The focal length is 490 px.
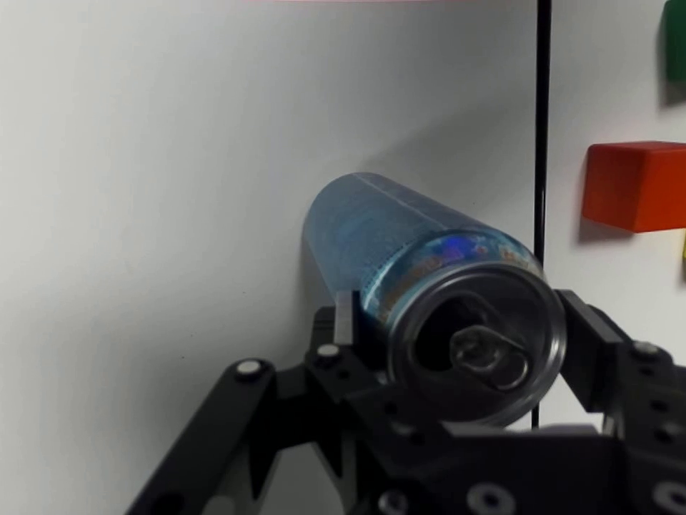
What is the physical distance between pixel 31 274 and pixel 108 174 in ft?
0.228

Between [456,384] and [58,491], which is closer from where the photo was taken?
[456,384]

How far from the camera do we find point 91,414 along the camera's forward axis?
11.80 inches

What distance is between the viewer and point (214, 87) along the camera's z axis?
0.262 metres

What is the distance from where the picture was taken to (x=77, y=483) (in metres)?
0.310

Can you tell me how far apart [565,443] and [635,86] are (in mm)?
309

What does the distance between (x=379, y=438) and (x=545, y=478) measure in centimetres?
2.7

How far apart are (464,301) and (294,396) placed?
0.059 metres

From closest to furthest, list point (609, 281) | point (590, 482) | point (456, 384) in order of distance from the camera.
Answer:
point (590, 482) < point (456, 384) < point (609, 281)

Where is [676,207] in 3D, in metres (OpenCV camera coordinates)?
(0.200, -0.030, 0.288)

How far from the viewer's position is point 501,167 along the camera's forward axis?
0.310m

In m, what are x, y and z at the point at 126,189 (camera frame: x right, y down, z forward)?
(-0.117, -0.036, 0.267)

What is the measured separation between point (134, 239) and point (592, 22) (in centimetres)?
30.0

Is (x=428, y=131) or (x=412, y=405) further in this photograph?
(x=428, y=131)

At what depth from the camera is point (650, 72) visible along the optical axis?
313mm

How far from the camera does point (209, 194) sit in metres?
0.277

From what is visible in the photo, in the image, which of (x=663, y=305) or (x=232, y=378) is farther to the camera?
(x=663, y=305)

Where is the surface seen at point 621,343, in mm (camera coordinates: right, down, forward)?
(73, 22, 126)

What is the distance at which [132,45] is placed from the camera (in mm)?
248

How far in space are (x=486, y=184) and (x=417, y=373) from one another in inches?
7.80

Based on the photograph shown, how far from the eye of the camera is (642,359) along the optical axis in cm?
11.5

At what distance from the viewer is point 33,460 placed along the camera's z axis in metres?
0.300

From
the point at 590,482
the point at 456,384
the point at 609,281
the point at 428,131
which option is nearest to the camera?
the point at 590,482
